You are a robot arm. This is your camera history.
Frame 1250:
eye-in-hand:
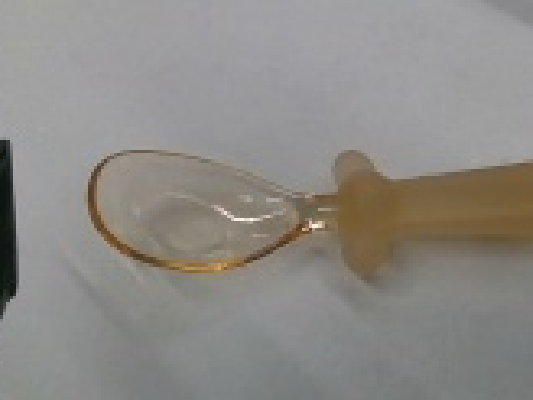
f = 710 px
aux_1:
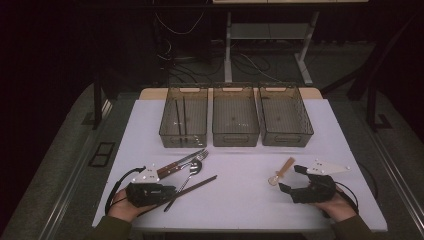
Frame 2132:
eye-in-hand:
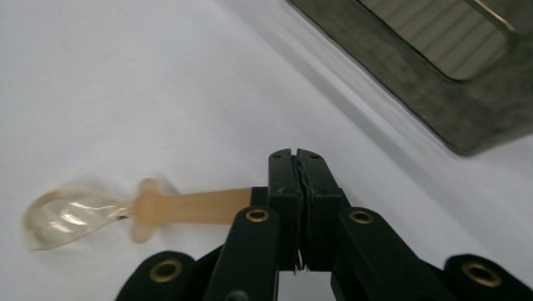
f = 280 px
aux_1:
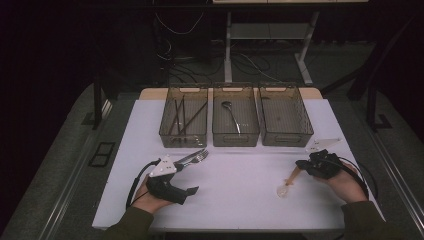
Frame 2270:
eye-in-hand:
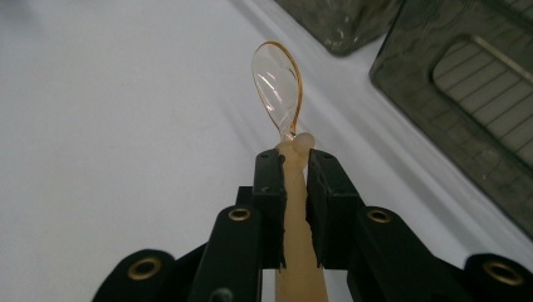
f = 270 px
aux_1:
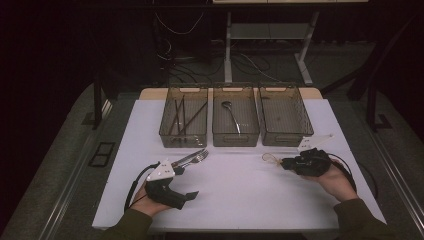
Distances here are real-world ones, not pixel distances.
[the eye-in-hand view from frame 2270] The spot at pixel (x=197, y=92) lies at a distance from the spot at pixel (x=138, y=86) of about 42 millimeters.
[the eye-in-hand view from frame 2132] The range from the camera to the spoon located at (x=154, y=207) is 125 millimeters.
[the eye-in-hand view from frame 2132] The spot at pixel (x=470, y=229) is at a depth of 132 millimeters.
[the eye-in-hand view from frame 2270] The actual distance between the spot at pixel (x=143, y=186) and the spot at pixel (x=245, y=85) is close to 90 millimeters.
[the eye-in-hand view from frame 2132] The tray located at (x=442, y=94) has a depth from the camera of 130 millimeters.
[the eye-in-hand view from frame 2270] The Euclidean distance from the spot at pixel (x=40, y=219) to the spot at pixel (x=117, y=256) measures 50 millimeters.
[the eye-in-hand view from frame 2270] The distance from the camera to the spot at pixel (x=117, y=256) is 137 millimeters.
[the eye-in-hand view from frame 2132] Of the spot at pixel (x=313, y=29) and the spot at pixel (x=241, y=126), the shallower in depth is the spot at pixel (x=241, y=126).
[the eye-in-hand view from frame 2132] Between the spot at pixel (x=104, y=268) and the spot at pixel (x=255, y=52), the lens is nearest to the spot at pixel (x=104, y=268).
